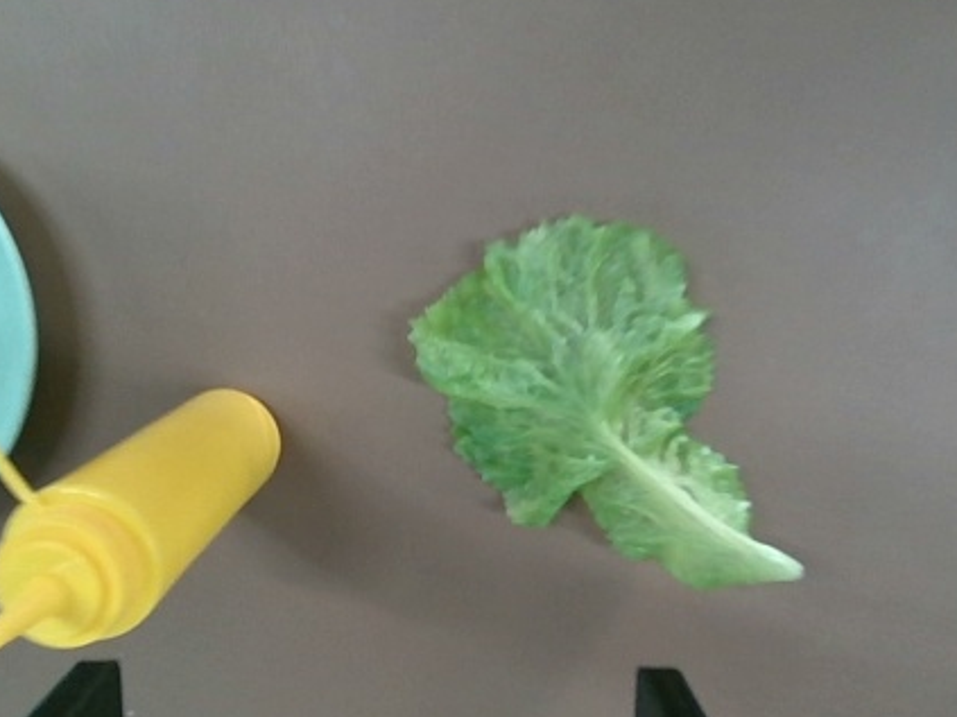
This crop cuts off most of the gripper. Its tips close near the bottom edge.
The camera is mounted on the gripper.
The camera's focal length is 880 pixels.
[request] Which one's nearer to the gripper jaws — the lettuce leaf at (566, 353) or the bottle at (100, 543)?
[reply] The bottle
